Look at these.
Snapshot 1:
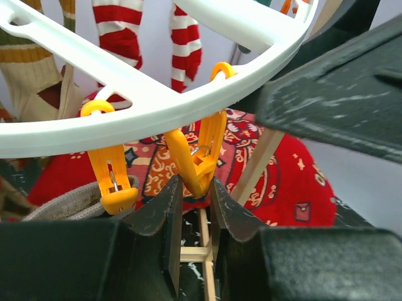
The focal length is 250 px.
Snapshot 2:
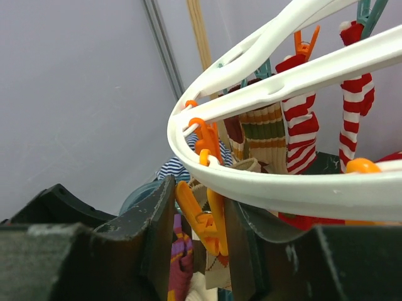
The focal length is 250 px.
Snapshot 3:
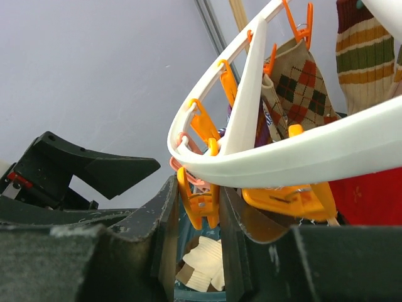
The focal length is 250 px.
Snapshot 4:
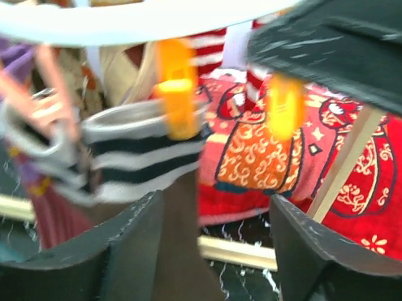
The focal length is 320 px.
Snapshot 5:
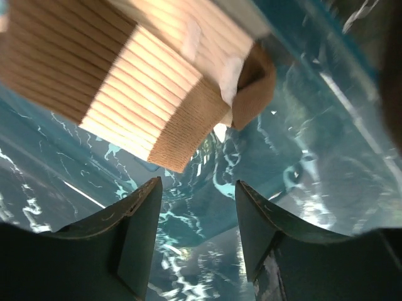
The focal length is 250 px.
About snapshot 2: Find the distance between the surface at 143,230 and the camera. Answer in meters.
0.074 metres from the camera.

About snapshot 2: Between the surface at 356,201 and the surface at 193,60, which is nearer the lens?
I'd say the surface at 356,201.

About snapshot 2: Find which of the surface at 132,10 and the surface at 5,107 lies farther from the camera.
Looks like the surface at 132,10.

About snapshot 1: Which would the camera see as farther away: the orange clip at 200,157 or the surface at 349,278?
I'd go with the orange clip at 200,157.

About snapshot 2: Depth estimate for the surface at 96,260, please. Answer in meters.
Roughly 0.033 metres from the viewpoint.

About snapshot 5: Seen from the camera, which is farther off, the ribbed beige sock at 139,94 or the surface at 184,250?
Probably the surface at 184,250.

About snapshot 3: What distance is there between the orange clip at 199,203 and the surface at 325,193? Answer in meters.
Approximately 0.074 metres.

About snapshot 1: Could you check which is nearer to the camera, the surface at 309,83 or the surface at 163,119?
Pretty sure it's the surface at 309,83.

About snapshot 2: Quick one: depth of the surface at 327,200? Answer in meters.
The surface at 327,200 sits about 0.080 metres away.

